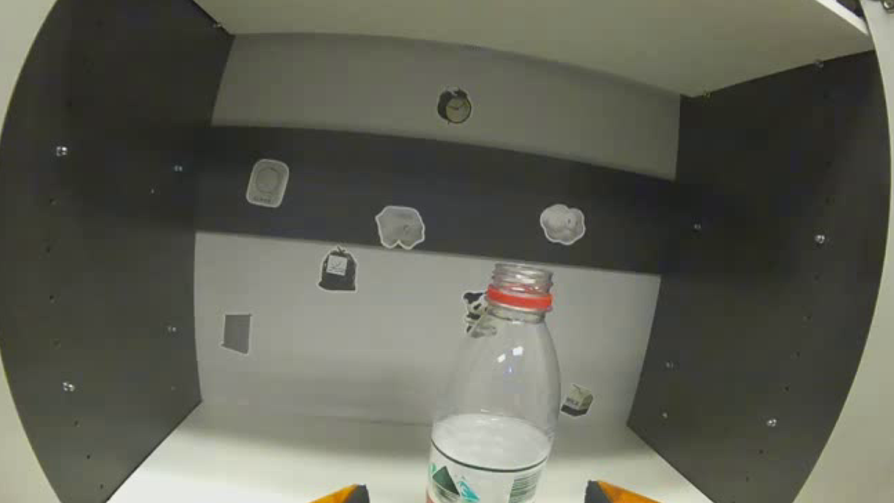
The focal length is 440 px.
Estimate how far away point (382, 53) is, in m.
0.366
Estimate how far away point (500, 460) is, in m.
0.187
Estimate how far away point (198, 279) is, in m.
0.376
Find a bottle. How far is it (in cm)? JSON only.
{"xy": [502, 391], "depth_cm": 19.3}
